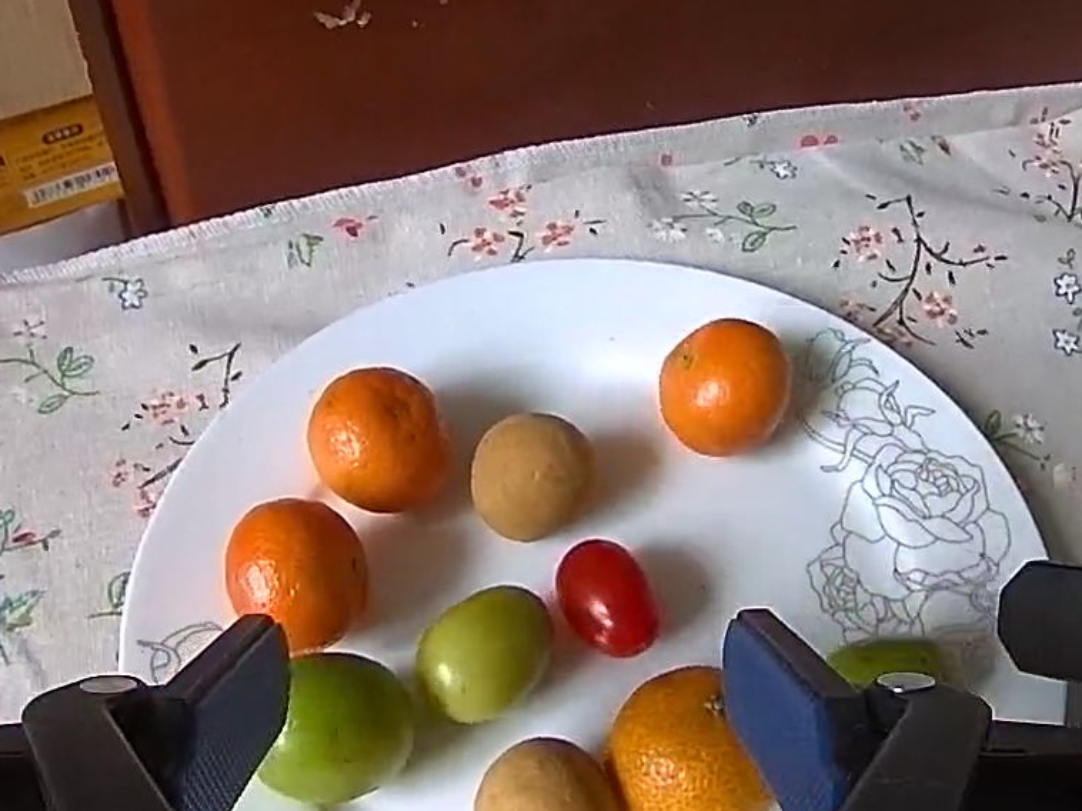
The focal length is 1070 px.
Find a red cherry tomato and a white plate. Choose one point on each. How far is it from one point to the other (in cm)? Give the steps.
Red cherry tomato: pixel (605, 600), depth ~ 21.8 cm
White plate: pixel (875, 516), depth ~ 24.3 cm
Offset across the image ~ 6.9 cm
Depth offset = 24.3 - 21.8 = 2.5 cm
Distance = sqrt(offset across the image**2 + depth offset**2) = sqrt(6.9**2 + 2.5**2) = 7.3 cm
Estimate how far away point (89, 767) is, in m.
0.08
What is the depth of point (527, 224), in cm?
31.5
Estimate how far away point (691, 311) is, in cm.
28.2
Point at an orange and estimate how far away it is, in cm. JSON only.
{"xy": [685, 774], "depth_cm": 18.1}
